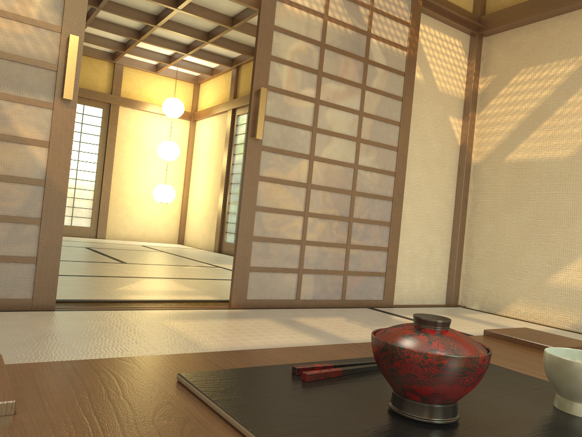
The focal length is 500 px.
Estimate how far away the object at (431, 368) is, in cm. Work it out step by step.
Endpoints: (373, 354), (491, 354)
Physical span ~ 10.2 cm
Span in pixels = 491 - 373 = 118 px
Distance = focal length * physical span / span in pixels = 500 * 10.2 / 118 = 43.2 cm
